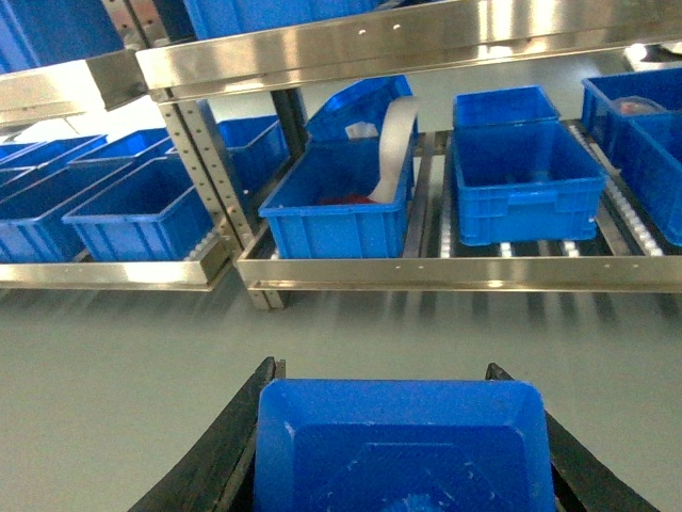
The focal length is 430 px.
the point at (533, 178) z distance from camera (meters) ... 1.378
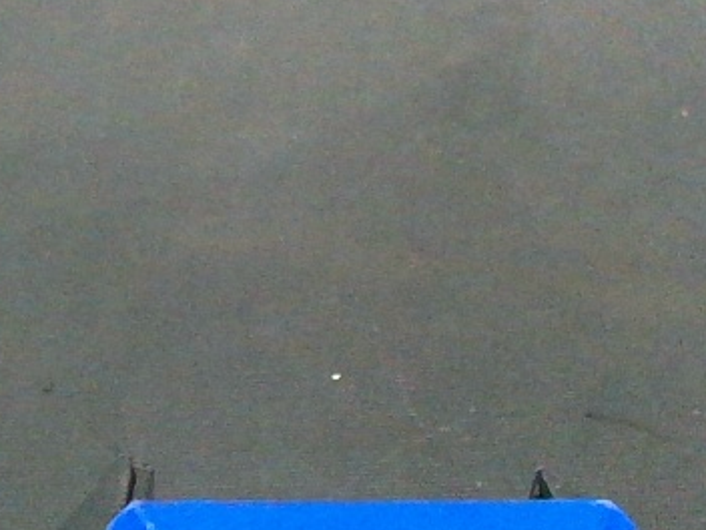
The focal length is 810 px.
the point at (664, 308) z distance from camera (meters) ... 0.403
